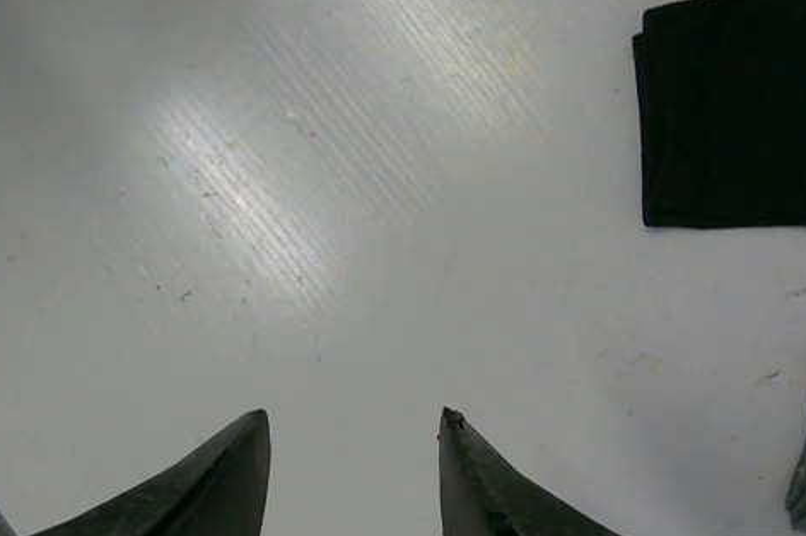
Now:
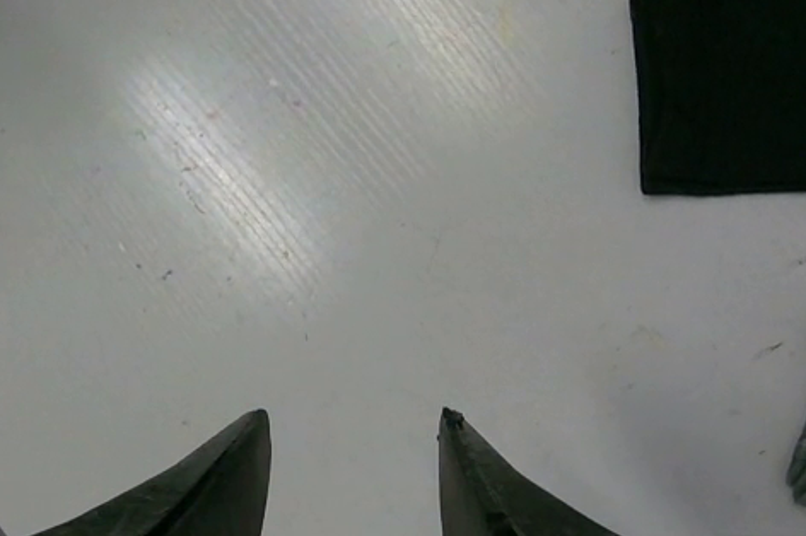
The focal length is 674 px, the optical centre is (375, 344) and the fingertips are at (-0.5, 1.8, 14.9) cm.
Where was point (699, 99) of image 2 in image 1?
[699, 137]
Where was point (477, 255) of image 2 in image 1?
[484, 282]
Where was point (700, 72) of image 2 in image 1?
[700, 111]
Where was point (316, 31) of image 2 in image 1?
[332, 66]
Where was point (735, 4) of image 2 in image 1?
[733, 47]
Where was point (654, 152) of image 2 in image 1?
[656, 187]
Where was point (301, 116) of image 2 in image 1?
[316, 147]
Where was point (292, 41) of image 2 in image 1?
[309, 75]
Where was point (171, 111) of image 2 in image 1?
[192, 140]
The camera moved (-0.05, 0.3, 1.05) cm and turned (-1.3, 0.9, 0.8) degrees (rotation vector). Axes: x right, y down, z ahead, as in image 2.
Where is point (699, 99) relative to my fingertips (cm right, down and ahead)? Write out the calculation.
In image 1: (699, 137)
Lens distortion: small
Without the rotation = (699, 137) rotated by (1.3, -0.9, -0.8) degrees = (685, 117)
Parallax in y = 117 - 99 = 18 px
Pixels from centre = 117 - 344 = -227 px
Depth = (focal length × move down - pixels from centre × move ahead) / parallax = (674 × 0.3 - (-227) × 1.05) / 18 = (202.2 - (-238.35)) / 18 = 440.55 / 18 = 24.5 cm
Right of the camera = (x - centre x) × depth / focal length = (699 - 375) × 24.5 / 674 = 11.8 cm
Down from the camera = (y - centre y) × depth / focal length = (99 - 344) × 24.5 / 674 = -8.9 cm
From the fingertips = (right, down, depth) - fingertips = (11.8, -8.9, 24.5) - (-0.5, 1.8, 14.9) = (12.3, -10.7, 9.6) cm
Between the fingers? no
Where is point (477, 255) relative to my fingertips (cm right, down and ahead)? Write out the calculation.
In image 1: (484, 282)
Lens distortion: small
Without the rotation = (484, 282) rotated by (1.3, -0.9, -0.8) degrees = (472, 265)
Parallax in y = 265 - 255 = 10 px
Pixels from centre = 265 - 344 = -79 px
Depth = (focal length × move down - pixels from centre × move ahead) / parallax = (674 × 0.3 - (-79) × 1.05) / 10 = (202.2 - (-82.95)) / 10 = 285.15 / 10 = 28.5 cm
Right of the camera = (x - centre x) × depth / focal length = (477 - 375) × 28.5 / 674 = 4.3 cm
Down from the camera = (y - centre y) × depth / focal length = (255 - 344) × 28.5 / 674 = -3.8 cm
From the fingertips = (right, down, depth) - fingertips = (4.3, -3.8, 28.5) - (-0.5, 1.8, 14.9) = (4.8, -5.6, 13.6) cm
Between the fingers? no
